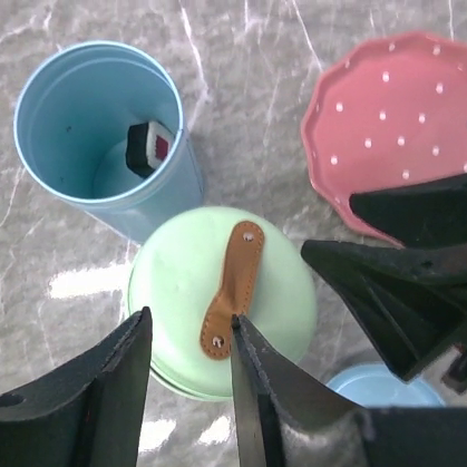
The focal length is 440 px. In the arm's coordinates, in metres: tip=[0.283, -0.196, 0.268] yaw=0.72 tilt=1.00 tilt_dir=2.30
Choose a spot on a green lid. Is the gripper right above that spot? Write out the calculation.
Green lid: at (176, 273)
Spot straight below the gripper: (200, 321)
Gap right in the image ≈ -0.012 m
Gap up in the image ≈ 0.025 m
Image right, in the arm's axes = (cos(yaw), sin(yaw)) = (cos(0.72), sin(0.72)) = (0.752, 0.659)
Image up, in the arm's axes = (-sin(yaw), cos(yaw)) = (-0.659, 0.752)
Move = gap right × image right + gap up × image up = -0.012 × (0.752, 0.659) + 0.025 × (-0.659, 0.752) = (-0.025, 0.011) m
New position = tip + move = (0.283, -0.196) + (-0.025, 0.011) = (0.258, -0.185) m
Distance to move = √((-0.025)² + 0.011²) = 0.027 m
Lined up (within 0.02 m)? 0.027 ≥ 0.02, so no
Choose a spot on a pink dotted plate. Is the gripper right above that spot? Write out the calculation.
Pink dotted plate: at (414, 108)
Spot straight below the gripper: (200, 321)
Gap right in the image ≈ 0.188 m
Gap up in the image ≈ 0.197 m
Image right, in the arm's axes = (cos(yaw), sin(yaw)) = (cos(0.72), sin(0.72)) = (0.752, 0.659)
Image up, in the arm's axes = (-sin(yaw), cos(yaw)) = (-0.659, 0.752)
Move = gap right × image right + gap up × image up = 0.188 × (0.752, 0.659) + 0.197 × (-0.659, 0.752) = (0.012, 0.272) m
New position = tip + move = (0.283, -0.196) + (0.012, 0.272) = (0.295, 0.076) m
Distance to move = √(0.012² + 0.272²) = 0.272 m
Lined up (within 0.02 m)? 0.272 ≥ 0.02, so no
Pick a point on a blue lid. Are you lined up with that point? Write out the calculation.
Blue lid: at (369, 385)
Spot straight below the gripper: (200, 321)
Gap right in the image ≈ 0.142 m
Gap up in the image ≈ -0.055 m
Image right, in the arm's axes = (cos(yaw), sin(yaw)) = (cos(0.72), sin(0.72)) = (0.752, 0.659)
Image up, in the arm's axes = (-sin(yaw), cos(yaw)) = (-0.659, 0.752)
Move = gap right × image right + gap up × image up = 0.142 × (0.752, 0.659) + (-0.055) × (-0.659, 0.752) = (0.143, 0.052) m
New position = tip + move = (0.283, -0.196) + (0.143, 0.052) = (0.426, -0.144) m
Distance to move = √(0.143² + 0.052²) = 0.152 m
Lined up (within 0.02 m)? 0.152 ≥ 0.02, so no
